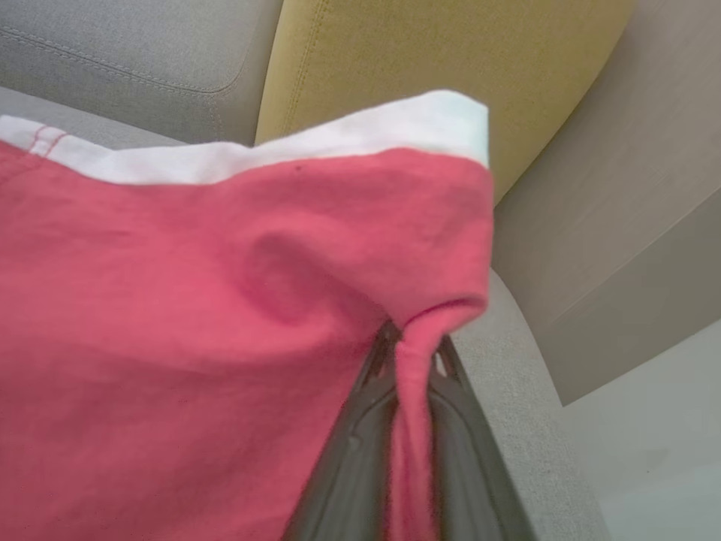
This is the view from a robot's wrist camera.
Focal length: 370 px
Camera-to-surface at 623,302 range? Measure in cm. 37.8
What distance is the surface at 342,184 from the camera at? Measure in cm. 9.8
What is the distance between the camera and the surface at 539,336? Measure in cm. 41.5
Say whether the surface at 164,71 is located less than 90 cm from the camera that shot this. Answer yes or no. Yes
Answer this for the image: the surface at 206,37 closer to the camera than the surface at 598,288? Answer yes or no. No
